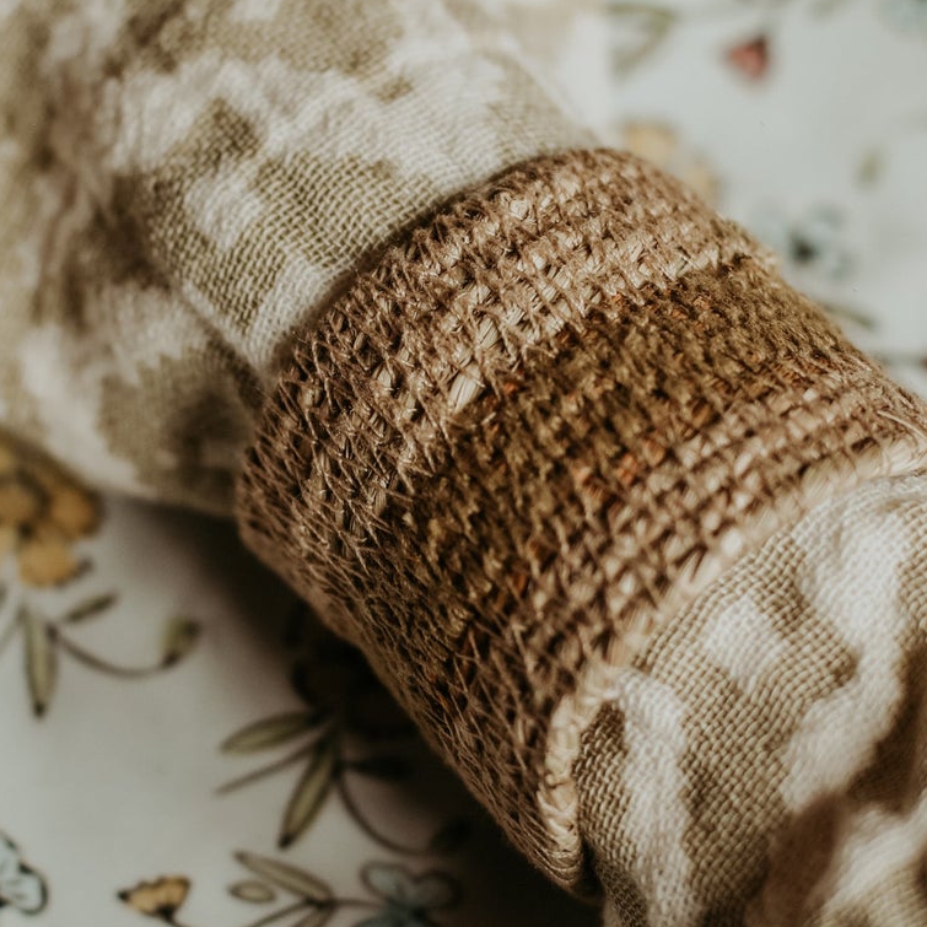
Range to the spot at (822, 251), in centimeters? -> 28.3 cm
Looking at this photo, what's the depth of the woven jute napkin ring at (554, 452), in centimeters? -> 20.7 cm
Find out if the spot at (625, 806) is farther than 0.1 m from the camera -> yes
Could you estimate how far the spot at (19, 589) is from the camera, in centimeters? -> 26.3 cm
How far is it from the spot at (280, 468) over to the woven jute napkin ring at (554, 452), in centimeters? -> 2.8 cm
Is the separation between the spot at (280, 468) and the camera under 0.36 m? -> yes
